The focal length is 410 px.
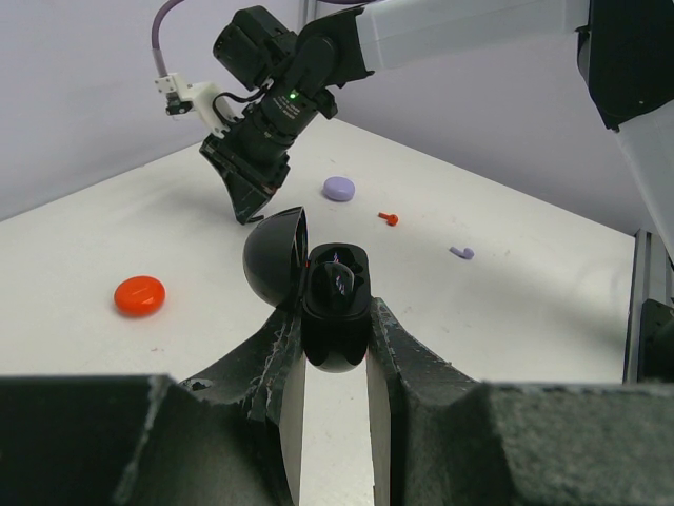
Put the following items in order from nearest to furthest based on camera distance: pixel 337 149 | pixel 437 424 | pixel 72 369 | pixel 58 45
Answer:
pixel 437 424 → pixel 72 369 → pixel 58 45 → pixel 337 149

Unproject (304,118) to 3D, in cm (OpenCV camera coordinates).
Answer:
(-3.5, -14.8, 44.0)

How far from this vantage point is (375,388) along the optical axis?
10.1 centimetres

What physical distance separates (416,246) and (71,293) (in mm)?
424

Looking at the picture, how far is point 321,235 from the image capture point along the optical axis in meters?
0.568

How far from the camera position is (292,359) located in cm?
9.7

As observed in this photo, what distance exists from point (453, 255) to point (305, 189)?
248 millimetres

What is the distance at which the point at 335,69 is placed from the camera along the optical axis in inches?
15.17

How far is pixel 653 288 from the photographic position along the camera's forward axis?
0.584 metres

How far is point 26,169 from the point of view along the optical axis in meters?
0.522

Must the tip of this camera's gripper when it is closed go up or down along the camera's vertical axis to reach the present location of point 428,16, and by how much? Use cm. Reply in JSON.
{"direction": "up", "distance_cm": 22.2}

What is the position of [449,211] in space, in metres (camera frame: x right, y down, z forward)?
(0.179, -0.073, 0.661)

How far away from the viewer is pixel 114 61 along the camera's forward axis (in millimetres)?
555

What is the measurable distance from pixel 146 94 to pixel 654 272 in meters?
0.811

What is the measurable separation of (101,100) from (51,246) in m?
0.220

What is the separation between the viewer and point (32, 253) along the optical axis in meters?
0.471

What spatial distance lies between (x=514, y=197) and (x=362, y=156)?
28.1 centimetres

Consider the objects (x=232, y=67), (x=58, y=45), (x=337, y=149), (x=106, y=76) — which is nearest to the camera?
(x=232, y=67)

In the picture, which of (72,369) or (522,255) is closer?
(72,369)

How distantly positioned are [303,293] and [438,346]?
1.177 feet

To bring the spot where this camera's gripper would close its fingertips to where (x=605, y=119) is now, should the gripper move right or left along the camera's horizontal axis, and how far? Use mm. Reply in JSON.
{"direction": "right", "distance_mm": 216}

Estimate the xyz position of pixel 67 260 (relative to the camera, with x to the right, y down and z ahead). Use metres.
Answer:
(-0.309, 0.004, 0.468)

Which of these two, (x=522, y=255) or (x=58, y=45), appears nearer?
(x=58, y=45)

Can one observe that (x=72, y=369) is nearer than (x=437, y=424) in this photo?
No

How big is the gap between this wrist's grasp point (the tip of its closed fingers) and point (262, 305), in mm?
323

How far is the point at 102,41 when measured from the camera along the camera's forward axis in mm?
531

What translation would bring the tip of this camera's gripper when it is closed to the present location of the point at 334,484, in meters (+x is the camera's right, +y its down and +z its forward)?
(-0.003, 0.164, 0.178)
